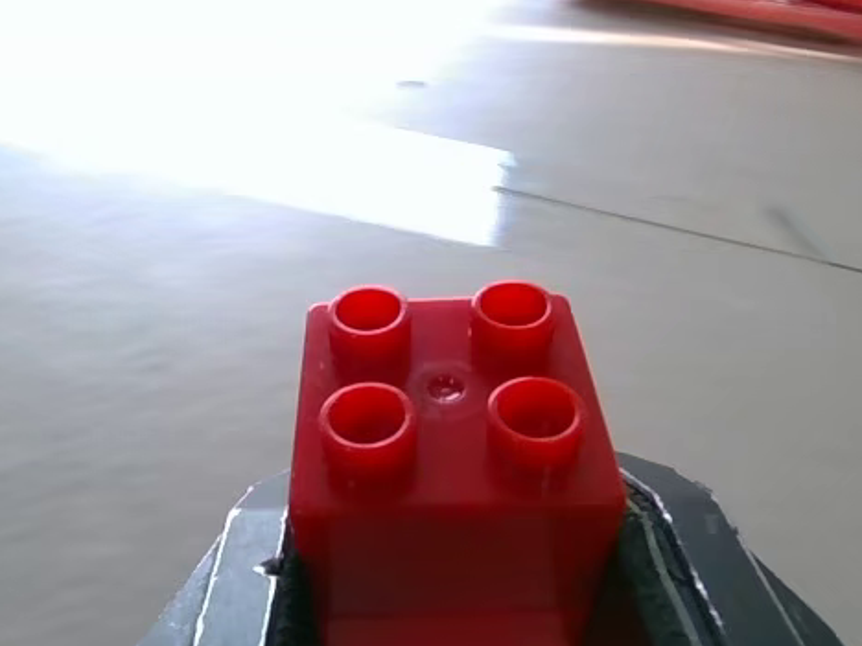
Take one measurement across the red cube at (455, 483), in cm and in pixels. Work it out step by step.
True size ≈ 3.2 cm
Endpoints: (292, 490), (622, 477)
Size in the image = √((622 - 292)² + (490 - 477)²) = 330 px
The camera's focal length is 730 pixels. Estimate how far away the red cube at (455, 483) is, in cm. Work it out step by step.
Depth = focal length · true size / size in the image = 730 · 3.2 / 330 = 7.1 cm
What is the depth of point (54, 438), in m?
0.15
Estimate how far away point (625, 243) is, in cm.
21.0
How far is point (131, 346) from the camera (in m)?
0.17
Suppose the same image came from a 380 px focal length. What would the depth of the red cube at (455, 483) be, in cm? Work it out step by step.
Depth = focal length · true size / size in the image = 380 · 3.2 / 330 = 3.7 cm
